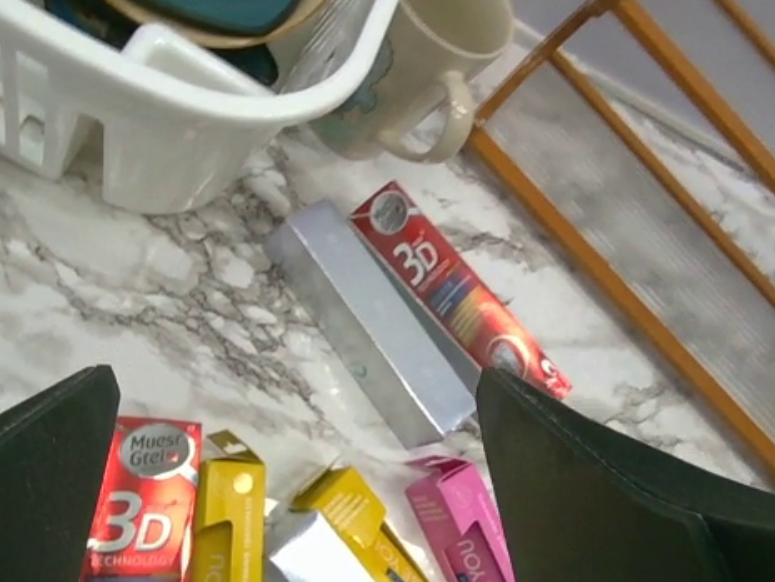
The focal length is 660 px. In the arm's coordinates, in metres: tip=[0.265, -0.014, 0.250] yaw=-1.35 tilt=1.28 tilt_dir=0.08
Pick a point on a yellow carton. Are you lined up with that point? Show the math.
Yellow carton: pixel (229, 521)
Where the gripper would land if lowered vertically: (132, 475)
Offset right in the picture: about 0.052 m
Offset up in the picture: about -0.021 m
Picture right, in the arm's axes = (cos(yaw), sin(yaw)) = (cos(-1.35), sin(-1.35)) = (0.219, -0.976)
Picture up, in the arm's axes = (-sin(yaw), cos(yaw)) = (0.976, 0.219)
Move = offset right * picture right + offset up * picture up = 0.052 * (0.219, -0.976) + (-0.021) * (0.976, 0.219) = (-0.009, -0.055) m
Goal = tip + move = (0.265, -0.014) + (-0.009, -0.055) = (0.256, -0.069) m
Distance to move = sqrt((-0.009)^2 + (-0.055)^2) = 0.056 m
Lined up (within 0.02 m)? 0.056 >= 0.02, so no
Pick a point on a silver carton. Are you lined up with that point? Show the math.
Silver carton: pixel (352, 299)
Where the gripper would land if lowered vertically: (132, 475)
Offset right in the picture: about 0.122 m
Offset up in the picture: about 0.112 m
Picture right, in the arm's axes = (cos(yaw), sin(yaw)) = (cos(-1.35), sin(-1.35)) = (0.219, -0.976)
Picture up, in the arm's axes = (-sin(yaw), cos(yaw)) = (0.976, 0.219)
Move = offset right * picture right + offset up * picture up = 0.122 * (0.219, -0.976) + 0.112 * (0.976, 0.219) = (0.136, -0.095) m
Goal = tip + move = (0.265, -0.014) + (0.136, -0.095) = (0.401, -0.109) m
Distance to move = sqrt(0.136^2 + (-0.095)^2) = 0.166 m
Lined up (within 0.02 m)? 0.166 >= 0.02, so no
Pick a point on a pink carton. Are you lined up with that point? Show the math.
Pink carton: pixel (452, 501)
Where the gripper would land if lowered vertically: (132, 475)
Offset right in the picture: about 0.192 m
Offset up in the picture: about -0.007 m
Picture right, in the arm's axes = (cos(yaw), sin(yaw)) = (cos(-1.35), sin(-1.35)) = (0.219, -0.976)
Picture up, in the arm's axes = (-sin(yaw), cos(yaw)) = (0.976, 0.219)
Move = offset right * picture right + offset up * picture up = 0.192 * (0.219, -0.976) + (-0.007) * (0.976, 0.219) = (0.035, -0.189) m
Goal = tip + move = (0.265, -0.014) + (0.035, -0.189) = (0.300, -0.203) m
Distance to move = sqrt(0.035^2 + (-0.189)^2) = 0.192 m
Lined up (within 0.02 m)? 0.192 >= 0.02, so no
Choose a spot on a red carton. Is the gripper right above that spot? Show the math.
Red carton: pixel (404, 237)
Where the gripper would land if lowered vertically: (132, 475)
Offset right in the picture: about 0.166 m
Offset up in the picture: about 0.165 m
Picture right, in the arm's axes = (cos(yaw), sin(yaw)) = (cos(-1.35), sin(-1.35)) = (0.219, -0.976)
Picture up, in the arm's axes = (-sin(yaw), cos(yaw)) = (0.976, 0.219)
Move = offset right * picture right + offset up * picture up = 0.166 * (0.219, -0.976) + 0.165 * (0.976, 0.219) = (0.197, -0.126) m
Goal = tip + move = (0.265, -0.014) + (0.197, -0.126) = (0.462, -0.140) m
Distance to move = sqrt(0.197^2 + (-0.126)^2) = 0.234 m
Lined up (within 0.02 m)? 0.234 >= 0.02, so no
